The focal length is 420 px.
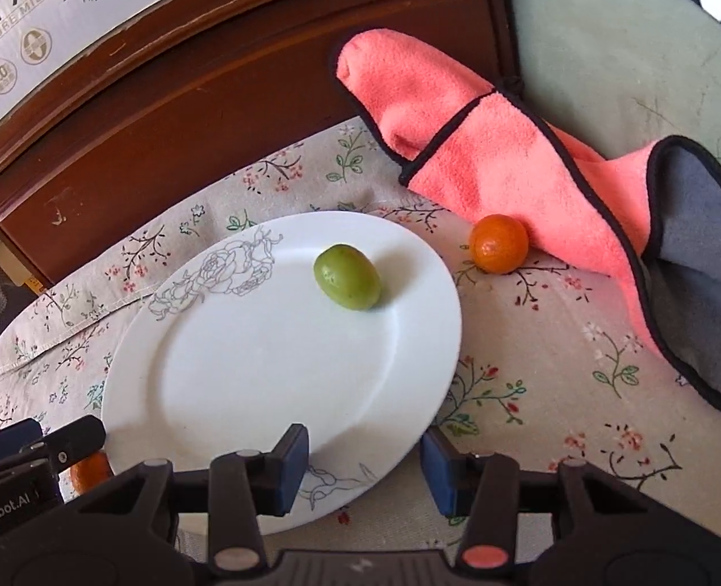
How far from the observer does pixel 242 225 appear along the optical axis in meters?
0.287

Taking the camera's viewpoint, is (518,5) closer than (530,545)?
No

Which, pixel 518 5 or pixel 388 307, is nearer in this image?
pixel 388 307

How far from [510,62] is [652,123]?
0.146 m

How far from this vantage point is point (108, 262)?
28.1 centimetres

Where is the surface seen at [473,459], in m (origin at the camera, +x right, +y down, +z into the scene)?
(0.027, 0.039, 0.093)

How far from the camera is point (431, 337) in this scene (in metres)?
0.186

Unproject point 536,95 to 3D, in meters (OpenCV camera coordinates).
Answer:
(0.137, -0.159, 0.289)

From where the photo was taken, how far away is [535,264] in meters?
0.216

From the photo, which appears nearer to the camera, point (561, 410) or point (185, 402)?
point (561, 410)

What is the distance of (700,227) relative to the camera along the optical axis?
15.1 centimetres

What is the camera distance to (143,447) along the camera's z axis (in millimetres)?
183

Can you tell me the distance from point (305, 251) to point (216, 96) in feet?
0.420

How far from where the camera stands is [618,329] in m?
0.175

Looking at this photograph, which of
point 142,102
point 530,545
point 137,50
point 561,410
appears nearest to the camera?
point 530,545

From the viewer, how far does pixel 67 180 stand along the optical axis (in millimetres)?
261

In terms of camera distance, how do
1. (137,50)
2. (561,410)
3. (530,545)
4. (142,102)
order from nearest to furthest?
(530,545) → (561,410) → (137,50) → (142,102)

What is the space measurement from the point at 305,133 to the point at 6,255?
418 mm

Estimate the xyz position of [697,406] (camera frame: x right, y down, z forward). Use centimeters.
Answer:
(14.4, 4.4, 13.3)

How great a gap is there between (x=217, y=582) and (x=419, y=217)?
248 mm

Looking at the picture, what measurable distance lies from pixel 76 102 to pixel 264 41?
13.0cm

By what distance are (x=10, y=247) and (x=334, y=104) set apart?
0.308 metres

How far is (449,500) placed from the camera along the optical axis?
91mm
